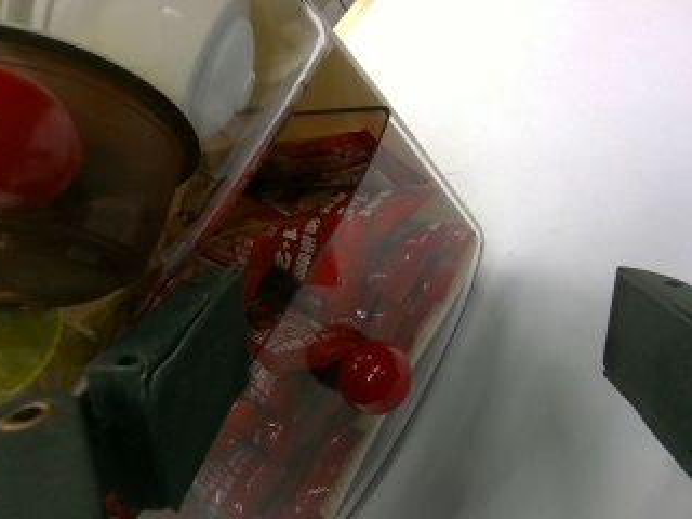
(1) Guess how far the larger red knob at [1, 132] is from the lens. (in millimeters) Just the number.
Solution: 58
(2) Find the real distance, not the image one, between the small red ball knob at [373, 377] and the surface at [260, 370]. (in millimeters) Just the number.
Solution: 25
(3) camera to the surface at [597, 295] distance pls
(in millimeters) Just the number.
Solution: 143
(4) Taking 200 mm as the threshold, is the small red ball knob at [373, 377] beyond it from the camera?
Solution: no
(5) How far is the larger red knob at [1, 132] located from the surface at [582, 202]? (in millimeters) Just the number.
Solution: 166
